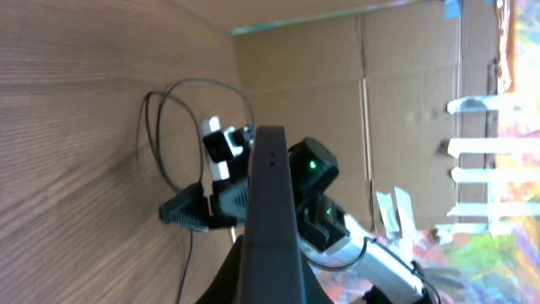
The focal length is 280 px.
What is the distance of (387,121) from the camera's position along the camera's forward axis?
976 millimetres

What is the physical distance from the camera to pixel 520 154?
0.946 meters

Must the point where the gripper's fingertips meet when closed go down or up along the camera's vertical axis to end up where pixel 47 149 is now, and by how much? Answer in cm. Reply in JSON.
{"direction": "up", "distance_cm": 3.7}

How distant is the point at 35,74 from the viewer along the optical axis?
282 mm

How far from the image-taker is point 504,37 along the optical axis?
0.874 meters

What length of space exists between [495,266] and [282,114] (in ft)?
3.388

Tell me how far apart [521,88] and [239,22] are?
0.948m

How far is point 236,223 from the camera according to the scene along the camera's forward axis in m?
0.361

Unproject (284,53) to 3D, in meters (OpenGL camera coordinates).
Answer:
(0.050, 0.352, -0.972)

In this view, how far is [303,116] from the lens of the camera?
102.0 centimetres

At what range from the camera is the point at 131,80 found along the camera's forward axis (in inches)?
16.81

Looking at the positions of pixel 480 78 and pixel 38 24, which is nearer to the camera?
pixel 38 24

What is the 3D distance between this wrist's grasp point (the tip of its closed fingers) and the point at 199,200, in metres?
0.290

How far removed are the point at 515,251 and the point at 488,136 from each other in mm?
479

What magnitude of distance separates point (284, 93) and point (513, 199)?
0.921 m

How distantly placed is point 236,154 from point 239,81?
70.9 centimetres

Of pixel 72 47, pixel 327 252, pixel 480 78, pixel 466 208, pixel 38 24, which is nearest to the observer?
pixel 38 24

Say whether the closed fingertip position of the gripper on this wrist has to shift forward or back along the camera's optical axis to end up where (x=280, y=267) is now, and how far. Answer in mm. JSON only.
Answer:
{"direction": "back", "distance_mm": 32}

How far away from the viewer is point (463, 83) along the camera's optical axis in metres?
0.916

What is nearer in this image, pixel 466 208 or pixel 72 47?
pixel 72 47

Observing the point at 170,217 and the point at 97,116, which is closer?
the point at 170,217

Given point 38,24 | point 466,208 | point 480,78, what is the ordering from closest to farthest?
point 38,24 → point 480,78 → point 466,208

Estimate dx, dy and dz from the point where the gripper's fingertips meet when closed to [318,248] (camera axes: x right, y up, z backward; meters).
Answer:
(0.074, -0.113, -0.323)

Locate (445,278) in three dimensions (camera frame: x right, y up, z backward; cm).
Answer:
(71.8, -51.6, -111.5)

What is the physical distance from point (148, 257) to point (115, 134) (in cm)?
19.6

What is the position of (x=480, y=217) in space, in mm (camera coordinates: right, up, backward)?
(793, -245, -1024)

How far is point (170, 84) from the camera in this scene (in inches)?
21.18
